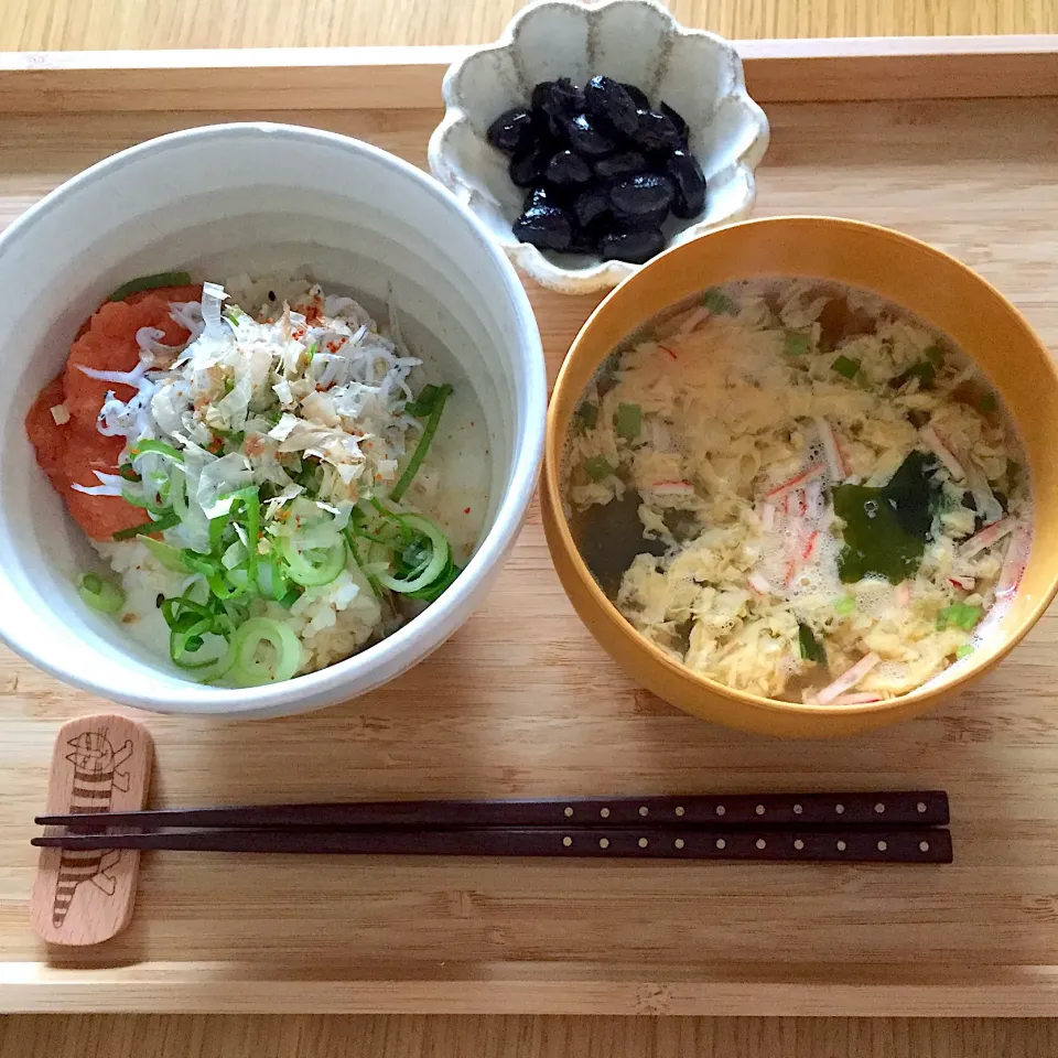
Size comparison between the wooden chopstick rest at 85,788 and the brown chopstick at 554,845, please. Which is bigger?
the brown chopstick
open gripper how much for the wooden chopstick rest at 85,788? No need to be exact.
~24 millimetres
